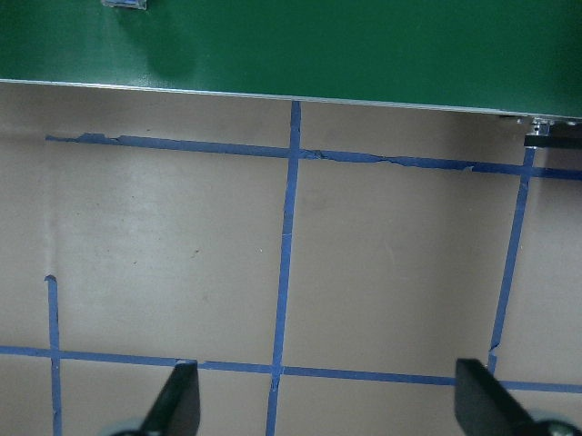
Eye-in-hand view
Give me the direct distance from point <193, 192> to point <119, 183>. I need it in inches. 3.0 inches
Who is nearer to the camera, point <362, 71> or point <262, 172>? point <362, 71>
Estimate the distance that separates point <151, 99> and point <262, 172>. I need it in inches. 5.1 inches
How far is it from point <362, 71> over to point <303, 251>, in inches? 7.5 inches
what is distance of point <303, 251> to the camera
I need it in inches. 17.6 inches
